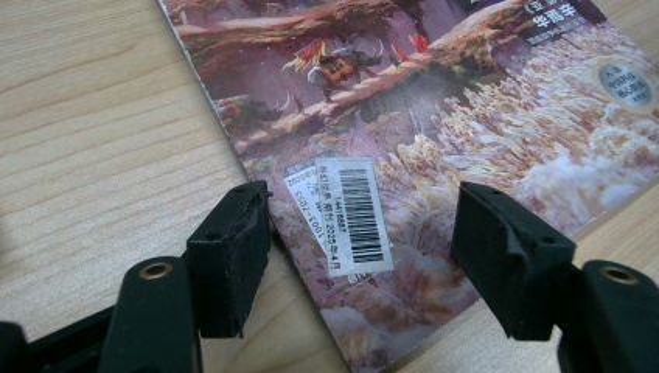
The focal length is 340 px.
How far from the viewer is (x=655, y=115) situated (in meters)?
0.139

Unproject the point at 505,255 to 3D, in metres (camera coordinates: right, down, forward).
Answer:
(0.038, 0.015, 0.072)

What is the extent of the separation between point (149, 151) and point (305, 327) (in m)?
0.079

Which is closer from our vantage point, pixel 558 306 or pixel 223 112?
pixel 558 306

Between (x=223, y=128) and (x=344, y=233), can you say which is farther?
(x=223, y=128)

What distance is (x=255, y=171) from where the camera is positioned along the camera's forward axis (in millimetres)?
98

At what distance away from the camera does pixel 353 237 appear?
91 mm

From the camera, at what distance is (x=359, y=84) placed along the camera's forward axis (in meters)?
0.131

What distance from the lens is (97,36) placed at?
13.7 cm

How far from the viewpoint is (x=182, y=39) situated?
13.6cm

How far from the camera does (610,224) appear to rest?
0.123 meters

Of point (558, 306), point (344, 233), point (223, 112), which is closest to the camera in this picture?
point (558, 306)

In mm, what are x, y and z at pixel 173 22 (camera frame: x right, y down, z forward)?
(-64, -68, 138)

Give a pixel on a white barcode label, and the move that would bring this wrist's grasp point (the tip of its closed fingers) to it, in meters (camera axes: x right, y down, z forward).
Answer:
[353,213], offset (-0.004, 0.001, -0.019)

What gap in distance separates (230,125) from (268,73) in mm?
27

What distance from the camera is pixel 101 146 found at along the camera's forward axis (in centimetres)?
11.5

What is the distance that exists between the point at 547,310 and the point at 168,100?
133 millimetres

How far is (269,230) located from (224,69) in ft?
0.245
